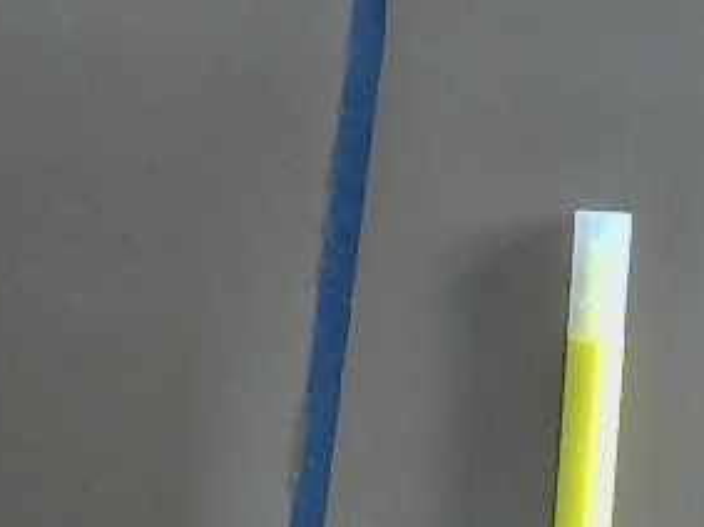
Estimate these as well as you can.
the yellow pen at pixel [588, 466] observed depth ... 0.32 m
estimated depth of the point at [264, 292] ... 0.33 m
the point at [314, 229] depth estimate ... 0.32 m
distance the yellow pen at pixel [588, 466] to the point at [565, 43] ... 0.12 m
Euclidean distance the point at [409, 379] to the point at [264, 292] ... 0.05 m
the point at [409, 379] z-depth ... 0.33 m
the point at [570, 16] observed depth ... 0.32 m
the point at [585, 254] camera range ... 0.32 m
